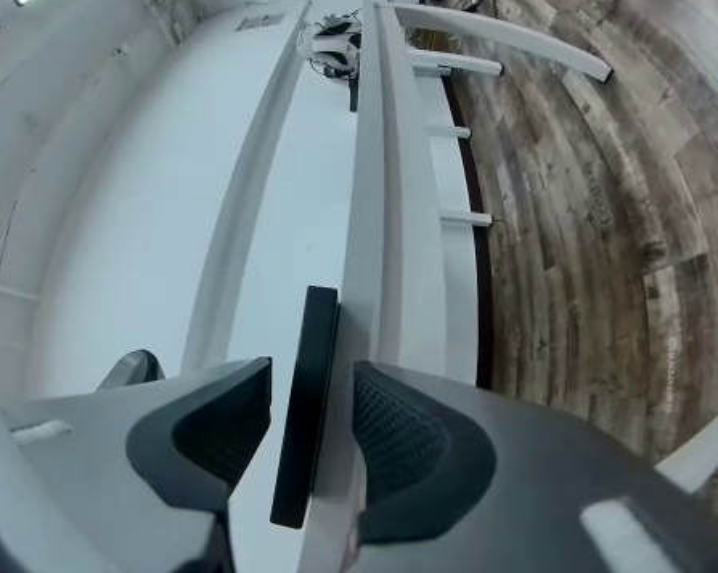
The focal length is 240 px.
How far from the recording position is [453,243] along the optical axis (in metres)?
1.272

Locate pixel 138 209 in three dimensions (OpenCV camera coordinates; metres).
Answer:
(-1.338, -0.436, 1.058)

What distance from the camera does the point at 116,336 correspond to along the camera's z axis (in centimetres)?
92.6

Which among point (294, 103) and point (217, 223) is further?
point (294, 103)

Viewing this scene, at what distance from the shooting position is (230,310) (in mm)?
1120

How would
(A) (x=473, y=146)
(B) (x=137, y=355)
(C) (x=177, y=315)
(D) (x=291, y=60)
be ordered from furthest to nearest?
(D) (x=291, y=60), (A) (x=473, y=146), (C) (x=177, y=315), (B) (x=137, y=355)

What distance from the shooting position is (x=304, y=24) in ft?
5.020

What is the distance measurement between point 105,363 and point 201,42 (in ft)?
10.218

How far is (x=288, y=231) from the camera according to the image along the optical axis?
1.201 meters

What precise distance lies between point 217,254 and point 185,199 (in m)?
0.392

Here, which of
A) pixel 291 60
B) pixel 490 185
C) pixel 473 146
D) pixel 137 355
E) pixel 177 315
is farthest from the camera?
pixel 291 60

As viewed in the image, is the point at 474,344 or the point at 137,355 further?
the point at 474,344

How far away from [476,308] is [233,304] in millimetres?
1228

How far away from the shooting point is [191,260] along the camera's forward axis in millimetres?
1013

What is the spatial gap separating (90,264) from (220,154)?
1.143 meters

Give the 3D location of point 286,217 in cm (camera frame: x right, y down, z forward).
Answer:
(-38.4, -36.8, 121.5)

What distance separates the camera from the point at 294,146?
130.6cm

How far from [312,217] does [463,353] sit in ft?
3.370

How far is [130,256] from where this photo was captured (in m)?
1.006

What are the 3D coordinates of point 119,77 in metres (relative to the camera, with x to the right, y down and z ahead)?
(-2.145, -1.868, 1.024)

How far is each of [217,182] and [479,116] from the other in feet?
5.141

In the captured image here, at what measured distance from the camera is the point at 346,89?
1411mm

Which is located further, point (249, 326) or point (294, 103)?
point (294, 103)
